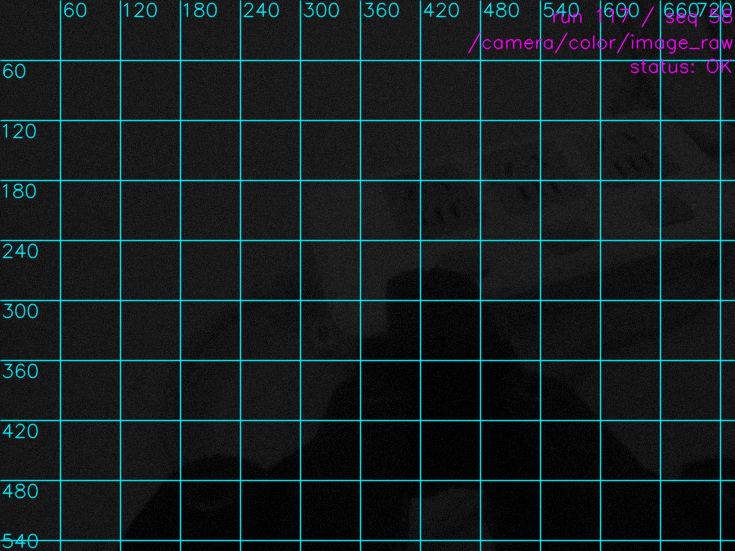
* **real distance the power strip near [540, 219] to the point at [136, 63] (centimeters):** 26
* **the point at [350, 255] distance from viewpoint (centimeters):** 19
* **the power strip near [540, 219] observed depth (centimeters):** 19
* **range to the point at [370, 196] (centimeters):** 20
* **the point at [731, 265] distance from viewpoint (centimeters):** 20
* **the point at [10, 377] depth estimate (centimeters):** 20
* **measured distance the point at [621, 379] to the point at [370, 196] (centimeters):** 12
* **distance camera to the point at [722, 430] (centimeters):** 17
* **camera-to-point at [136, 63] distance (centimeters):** 31
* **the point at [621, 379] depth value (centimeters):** 18
